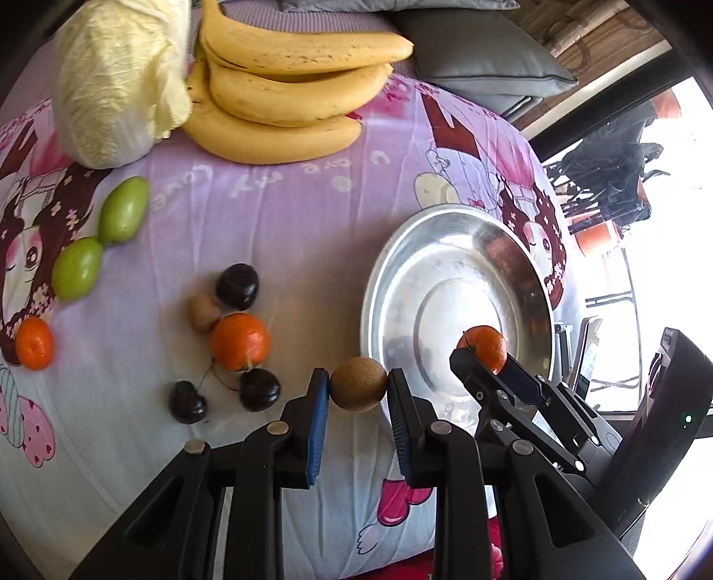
| sensor-to-purple cartoon cloth near <290, 214> distance (mm) | 199 |
| shallower of pixel <300, 292> and the brown round kiwi-like fruit near <359, 389> | brown round kiwi-like fruit near <359, 389> |
| range to pixel <168, 391> (mm) | 148 |
| pixel <169, 472> depth from viewpoint (mm) | 52 |
